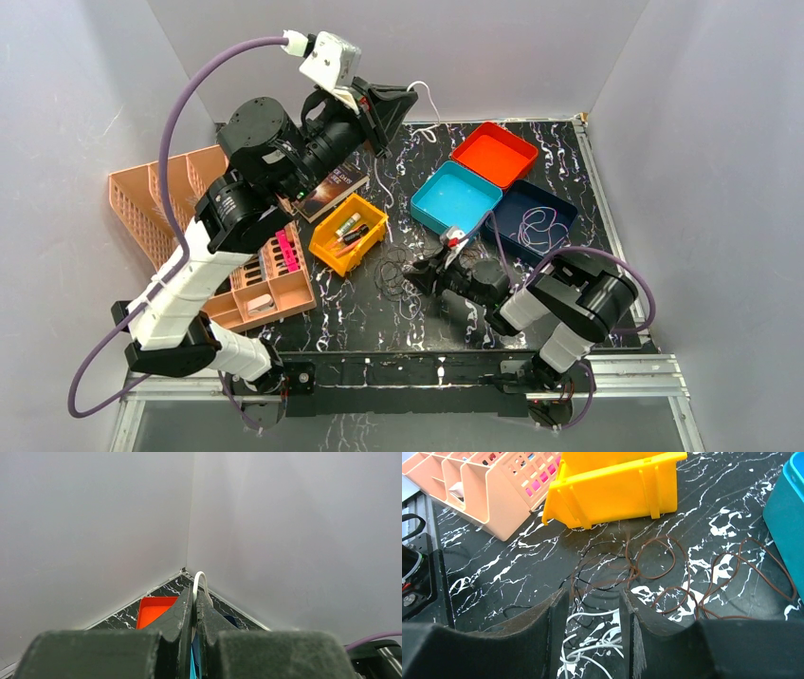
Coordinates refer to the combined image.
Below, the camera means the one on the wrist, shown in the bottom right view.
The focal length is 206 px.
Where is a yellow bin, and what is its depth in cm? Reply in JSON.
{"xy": [615, 490], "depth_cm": 22.2}
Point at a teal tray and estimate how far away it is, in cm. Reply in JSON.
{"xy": [786, 513], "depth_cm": 17.3}
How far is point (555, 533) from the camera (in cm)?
29.9
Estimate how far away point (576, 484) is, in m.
0.215
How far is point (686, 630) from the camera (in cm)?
4.2
